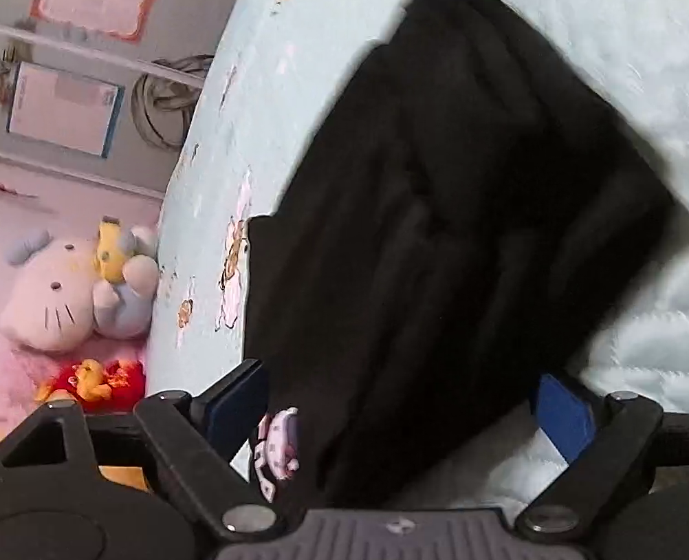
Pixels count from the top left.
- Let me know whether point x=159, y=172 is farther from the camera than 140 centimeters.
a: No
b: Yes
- b
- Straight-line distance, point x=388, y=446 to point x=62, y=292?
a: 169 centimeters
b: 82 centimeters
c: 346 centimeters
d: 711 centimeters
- a
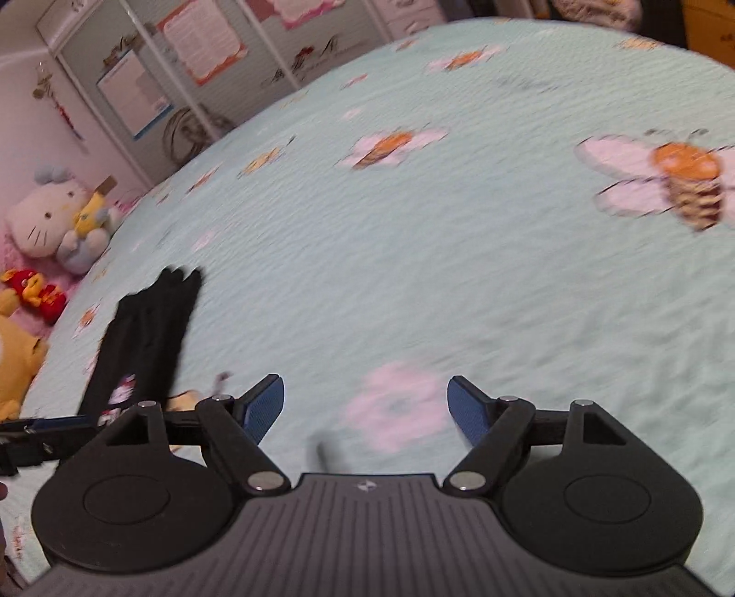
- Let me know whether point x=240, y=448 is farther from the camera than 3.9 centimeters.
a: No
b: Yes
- b
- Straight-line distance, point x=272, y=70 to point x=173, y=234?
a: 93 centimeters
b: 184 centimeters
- b
